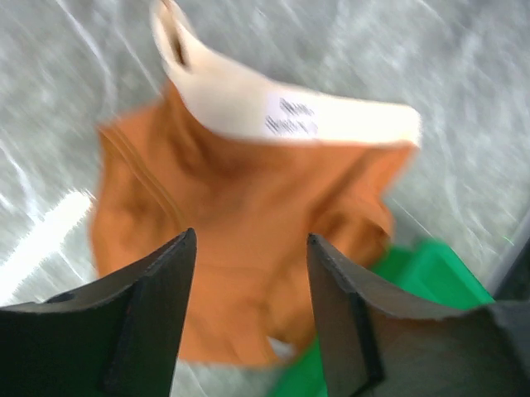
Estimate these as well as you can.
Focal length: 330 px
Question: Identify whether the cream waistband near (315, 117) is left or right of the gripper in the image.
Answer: The cream waistband near (315, 117)? right.

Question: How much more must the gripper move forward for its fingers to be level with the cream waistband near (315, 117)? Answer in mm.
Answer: Roughly 134 mm.

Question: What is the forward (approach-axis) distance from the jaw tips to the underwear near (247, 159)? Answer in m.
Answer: 0.092 m from the fingertips.

